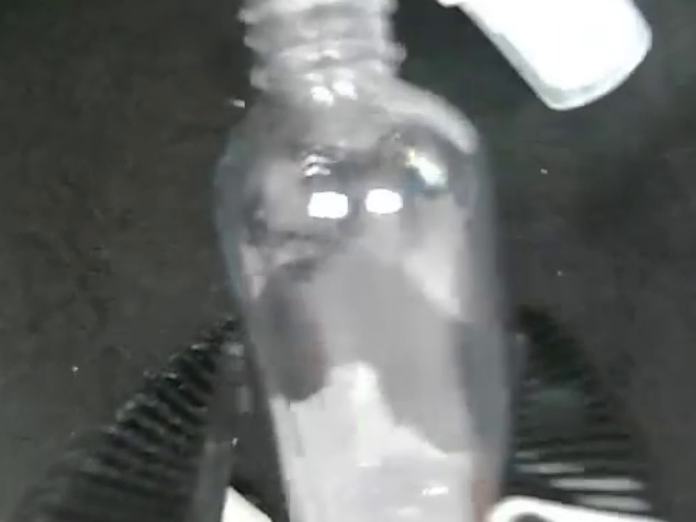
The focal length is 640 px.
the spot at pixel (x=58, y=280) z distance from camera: 130 mm
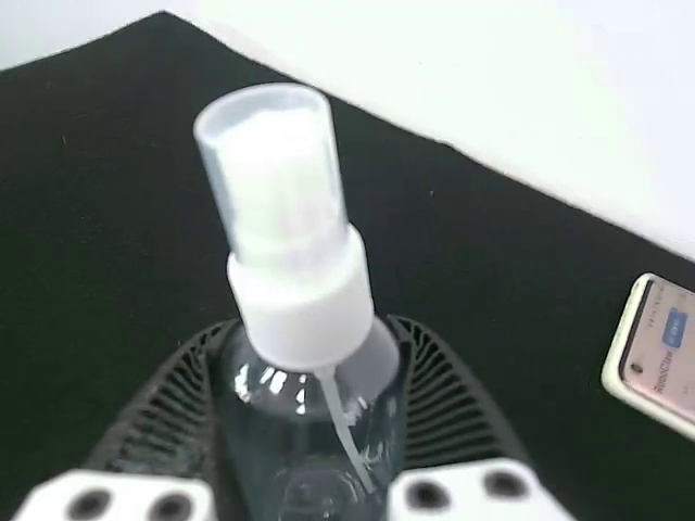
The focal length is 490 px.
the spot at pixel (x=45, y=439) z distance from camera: 172 mm
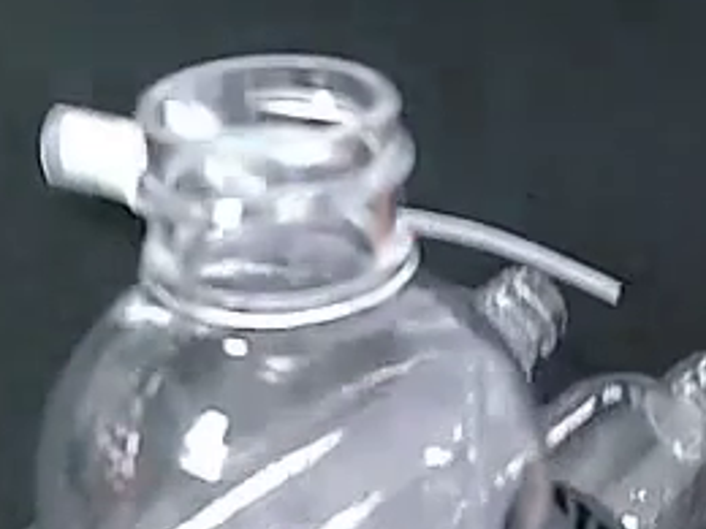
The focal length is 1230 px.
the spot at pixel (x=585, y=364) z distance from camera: 306 mm
